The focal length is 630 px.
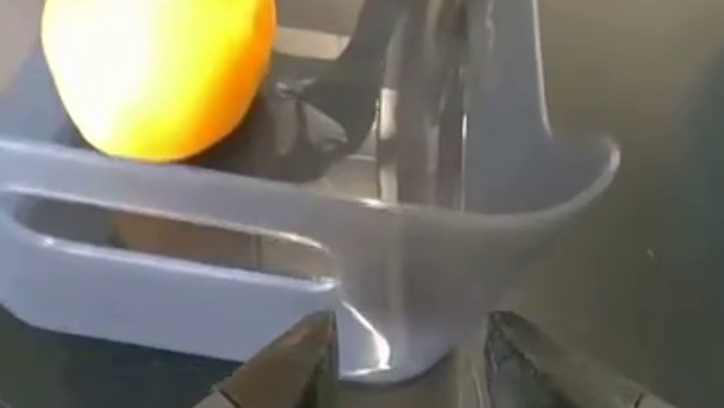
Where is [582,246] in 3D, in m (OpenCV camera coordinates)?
(0.066, 0.013, 0.188)

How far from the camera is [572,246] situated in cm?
18.7

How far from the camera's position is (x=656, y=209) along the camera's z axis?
0.20 metres

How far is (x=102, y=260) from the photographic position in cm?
11.6

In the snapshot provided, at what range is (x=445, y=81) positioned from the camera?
0.22 m

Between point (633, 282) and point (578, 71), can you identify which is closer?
point (633, 282)

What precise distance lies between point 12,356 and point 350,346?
0.08 m

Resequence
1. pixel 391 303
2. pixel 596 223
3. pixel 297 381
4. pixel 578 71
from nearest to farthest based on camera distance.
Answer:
1. pixel 297 381
2. pixel 391 303
3. pixel 596 223
4. pixel 578 71

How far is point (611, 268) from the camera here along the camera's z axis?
0.604 ft

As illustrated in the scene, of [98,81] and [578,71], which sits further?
[578,71]

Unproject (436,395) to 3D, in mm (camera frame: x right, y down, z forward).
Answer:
(18, 48, 155)

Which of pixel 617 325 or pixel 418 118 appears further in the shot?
pixel 418 118

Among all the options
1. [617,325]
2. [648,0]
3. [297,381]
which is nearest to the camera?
[297,381]

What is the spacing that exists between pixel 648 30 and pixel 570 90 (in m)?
0.06

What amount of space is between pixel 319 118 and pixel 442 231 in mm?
117

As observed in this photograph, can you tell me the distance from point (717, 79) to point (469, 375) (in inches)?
6.49

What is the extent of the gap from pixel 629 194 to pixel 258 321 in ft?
0.43

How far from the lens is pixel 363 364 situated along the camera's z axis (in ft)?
0.47

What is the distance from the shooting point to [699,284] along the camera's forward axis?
184 millimetres

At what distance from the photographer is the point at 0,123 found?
0.562 ft

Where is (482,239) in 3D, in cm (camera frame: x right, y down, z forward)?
(1.8, 0.5, 9.4)

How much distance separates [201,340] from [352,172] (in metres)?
0.07

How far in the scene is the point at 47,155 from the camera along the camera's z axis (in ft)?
0.30
